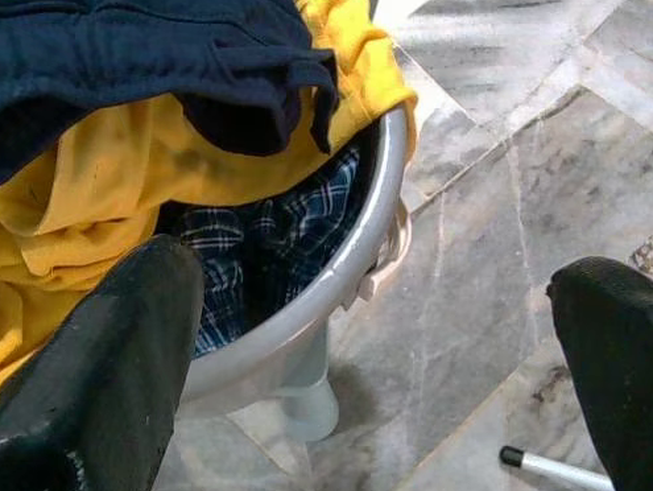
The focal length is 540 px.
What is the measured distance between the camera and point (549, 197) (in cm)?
96.9

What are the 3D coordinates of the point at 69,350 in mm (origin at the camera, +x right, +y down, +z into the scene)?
(-31, 13, 63)

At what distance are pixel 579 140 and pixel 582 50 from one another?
8.92 inches

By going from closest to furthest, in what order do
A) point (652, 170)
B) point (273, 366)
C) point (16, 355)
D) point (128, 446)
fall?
point (128, 446), point (16, 355), point (273, 366), point (652, 170)

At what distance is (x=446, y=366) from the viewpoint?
2.745ft

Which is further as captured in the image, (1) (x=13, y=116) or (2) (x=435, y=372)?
(2) (x=435, y=372)

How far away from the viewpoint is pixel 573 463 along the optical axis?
0.800m

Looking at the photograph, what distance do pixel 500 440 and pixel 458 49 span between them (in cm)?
76.0

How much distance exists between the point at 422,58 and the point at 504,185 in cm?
32.1

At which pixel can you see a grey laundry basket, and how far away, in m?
(355, 269), 0.269 m

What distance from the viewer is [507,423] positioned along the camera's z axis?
81.3cm

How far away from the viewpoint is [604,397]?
8.3 centimetres

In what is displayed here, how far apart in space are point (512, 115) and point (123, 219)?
956 mm

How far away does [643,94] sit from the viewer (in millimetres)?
1066

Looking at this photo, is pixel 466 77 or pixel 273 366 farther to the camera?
pixel 466 77

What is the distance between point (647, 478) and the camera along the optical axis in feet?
0.238

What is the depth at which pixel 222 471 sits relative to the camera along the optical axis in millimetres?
758

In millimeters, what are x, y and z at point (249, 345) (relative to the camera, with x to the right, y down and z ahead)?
(-35, 46, 243)
